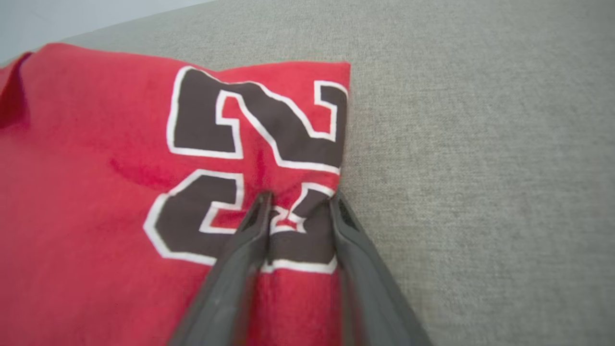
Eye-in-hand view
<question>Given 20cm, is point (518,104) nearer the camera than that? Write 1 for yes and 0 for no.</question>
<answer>1</answer>
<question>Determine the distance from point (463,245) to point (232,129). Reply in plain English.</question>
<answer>Going straight from point (463,245) to point (232,129) covers 100mm.</answer>
